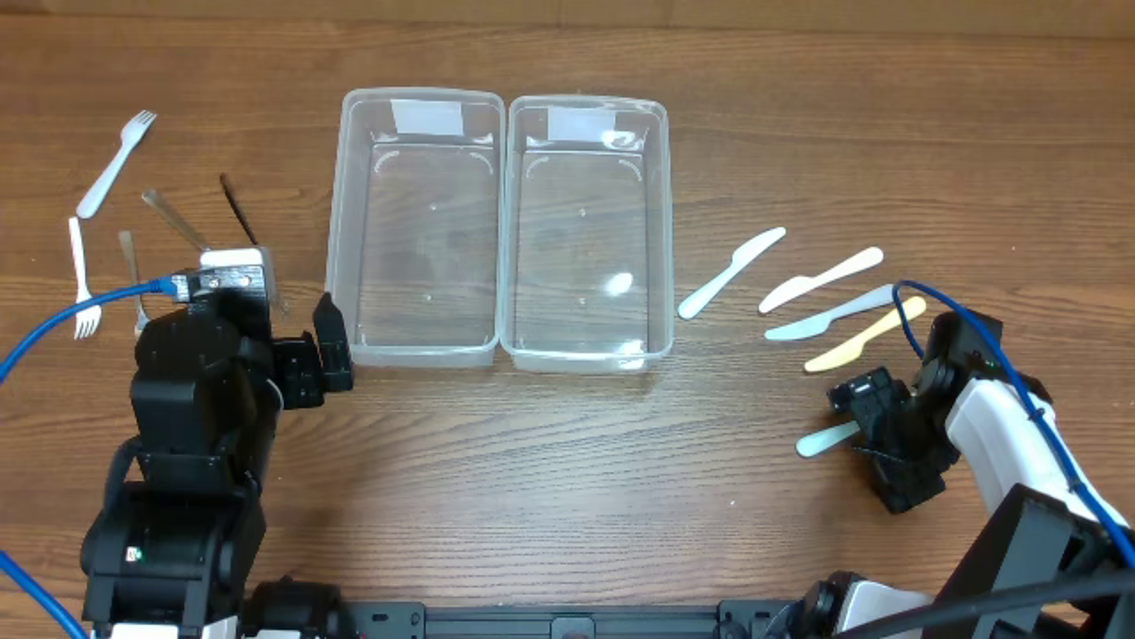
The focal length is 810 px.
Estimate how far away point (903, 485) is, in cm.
80.1
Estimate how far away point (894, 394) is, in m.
0.830
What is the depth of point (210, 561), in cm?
44.0
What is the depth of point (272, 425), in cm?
55.0
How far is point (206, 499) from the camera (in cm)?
48.8
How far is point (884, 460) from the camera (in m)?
0.807
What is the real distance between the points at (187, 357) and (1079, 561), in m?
0.531
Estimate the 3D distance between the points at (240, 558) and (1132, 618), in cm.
49.7
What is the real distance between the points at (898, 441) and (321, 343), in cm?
53.2
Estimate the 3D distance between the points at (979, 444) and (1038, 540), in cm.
15.0
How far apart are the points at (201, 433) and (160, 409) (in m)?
0.026
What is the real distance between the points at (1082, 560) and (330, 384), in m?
0.520
